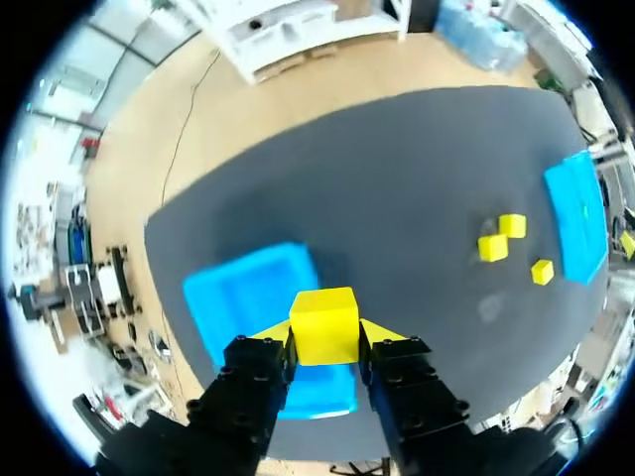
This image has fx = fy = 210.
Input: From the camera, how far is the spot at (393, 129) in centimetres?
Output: Around 24.9cm
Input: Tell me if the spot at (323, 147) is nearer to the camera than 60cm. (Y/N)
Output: Y
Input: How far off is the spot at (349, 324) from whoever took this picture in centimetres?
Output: Around 12.0cm
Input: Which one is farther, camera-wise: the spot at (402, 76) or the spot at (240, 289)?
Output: The spot at (402, 76)
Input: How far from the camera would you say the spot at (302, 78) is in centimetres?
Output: Around 98.2cm
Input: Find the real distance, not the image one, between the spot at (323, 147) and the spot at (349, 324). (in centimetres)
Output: Around 22.9cm
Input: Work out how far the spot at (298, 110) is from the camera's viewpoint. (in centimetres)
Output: Around 99.9cm
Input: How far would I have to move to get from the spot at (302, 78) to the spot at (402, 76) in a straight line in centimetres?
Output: Around 61.2cm
